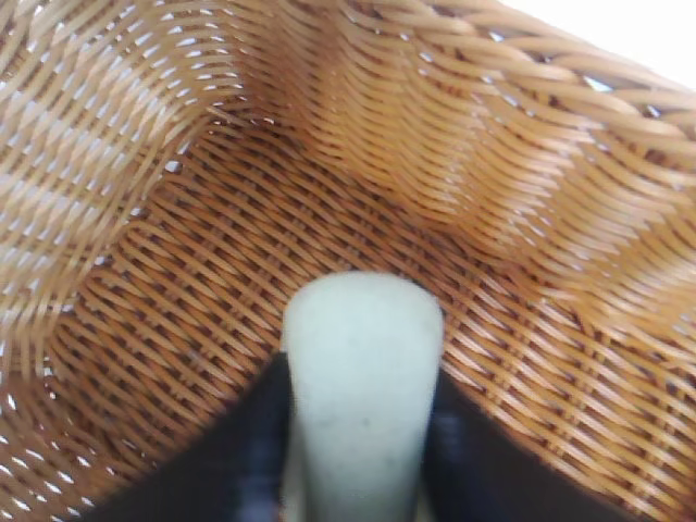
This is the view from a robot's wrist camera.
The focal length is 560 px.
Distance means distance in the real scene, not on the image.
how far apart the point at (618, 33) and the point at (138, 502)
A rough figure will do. Approximately 233 millimeters.
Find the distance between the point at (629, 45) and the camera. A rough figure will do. Approximately 222 millimeters.
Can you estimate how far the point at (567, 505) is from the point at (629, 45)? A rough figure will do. Approximately 203 millimeters.
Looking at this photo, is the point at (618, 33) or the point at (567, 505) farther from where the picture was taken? The point at (618, 33).
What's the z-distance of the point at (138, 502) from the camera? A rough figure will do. Approximately 71 millimeters.
